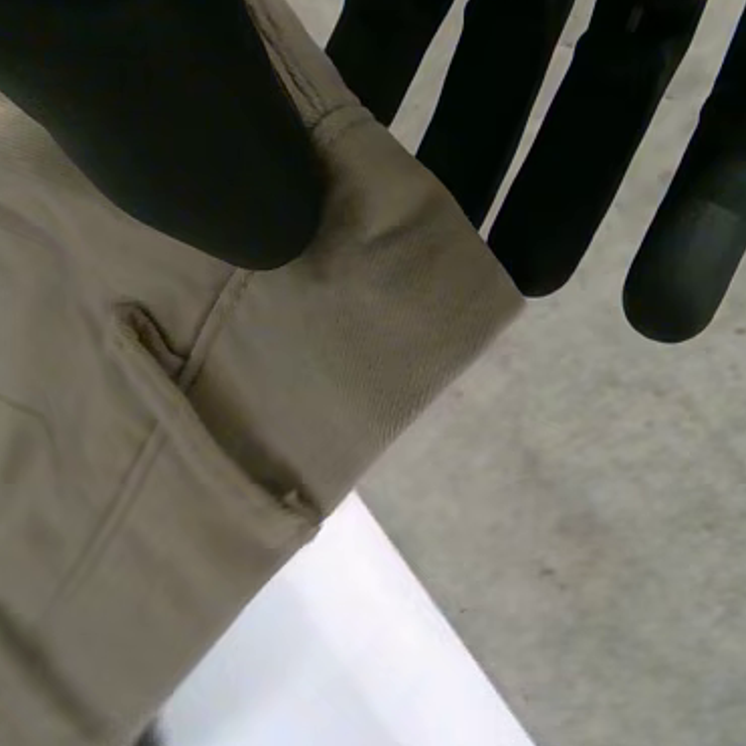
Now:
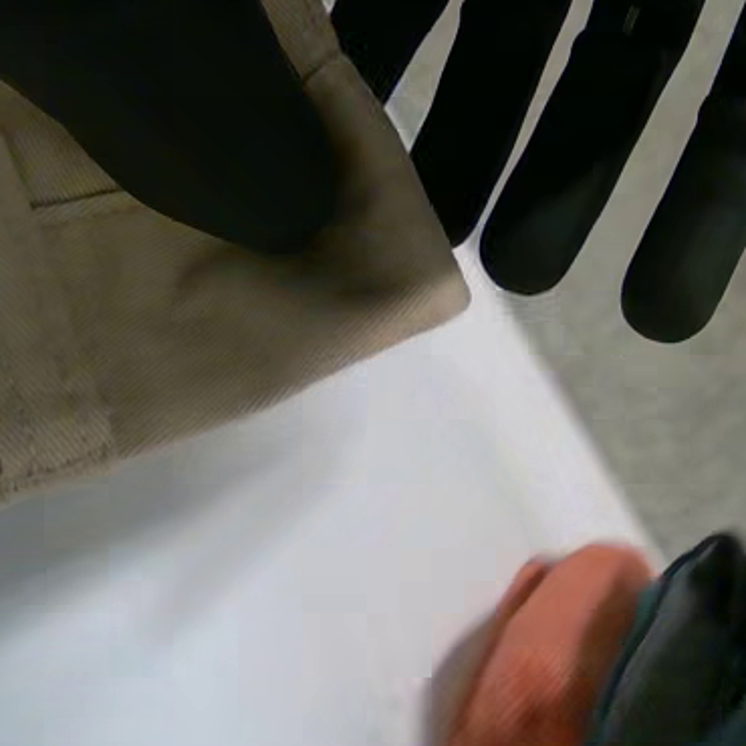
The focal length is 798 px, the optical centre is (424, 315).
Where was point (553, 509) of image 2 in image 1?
[427, 742]
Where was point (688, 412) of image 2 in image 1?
[556, 640]
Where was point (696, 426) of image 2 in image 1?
[564, 651]
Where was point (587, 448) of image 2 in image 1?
[480, 677]
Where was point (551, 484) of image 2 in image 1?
[428, 720]
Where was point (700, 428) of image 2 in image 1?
[568, 653]
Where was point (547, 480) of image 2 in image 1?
[425, 717]
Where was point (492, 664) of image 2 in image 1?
out of view
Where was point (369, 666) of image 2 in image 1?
out of view
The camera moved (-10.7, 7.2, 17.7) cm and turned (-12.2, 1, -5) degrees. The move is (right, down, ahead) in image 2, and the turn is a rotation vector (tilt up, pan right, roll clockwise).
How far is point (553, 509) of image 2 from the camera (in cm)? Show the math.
Same point in image 1: (427, 742)
Lens distortion: small
Corrected for the turn = (427, 742) rotated by (12.2, -1, 5) degrees = (386, 542)
Parallax in x = 386 - 553 = -167 px
Pixels from centre = 386 - 424 = -38 px
Depth = (focal length * move right - pixels from centre * move ahead) / parallax = (798 * (-10.7) - (-38) * 17.7) / (-167) = (-8538.6 - (-672.6)) / (-167) = -7866 / (-167) = 47.1 cm
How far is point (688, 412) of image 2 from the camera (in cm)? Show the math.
Same point in image 1: (556, 640)
Lens distortion: small
Corrected for the turn = (556, 640) rotated by (12.2, -1, 5) degrees = (514, 464)
Parallax in x = 514 - 688 = -174 px
Pixels from centre = 514 - 424 = 90 px
Depth = (focal length * move right - pixels from centre * move ahead) / parallax = (798 * (-10.7) - 90 * 17.7) / (-174) = (-8538.6 - 1593) / (-174) = -10131.6 / (-174) = 58.2 cm
